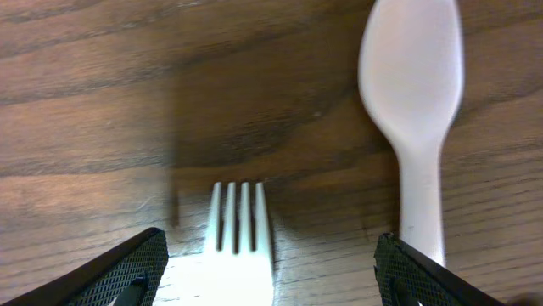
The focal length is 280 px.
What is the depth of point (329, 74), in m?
0.10
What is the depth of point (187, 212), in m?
0.11
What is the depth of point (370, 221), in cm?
10.6
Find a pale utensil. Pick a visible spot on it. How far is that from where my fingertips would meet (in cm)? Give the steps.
Where the fingertips would meet: at (268, 253), depth ~ 9.5 cm
Pale utensil: at (238, 274), depth ~ 10.2 cm
Forward = object depth - fingertip depth = 10.2 - 9.5 = 0.7 cm
Right of the fingertips ~ -1.1 cm
Down from the fingertips ~ 1.1 cm
Total distance = sqrt(forward**2 + right**2 + down**2) = sqrt(0.7**2 + (-1.1)**2 + 1.1**2) = 1.7 cm
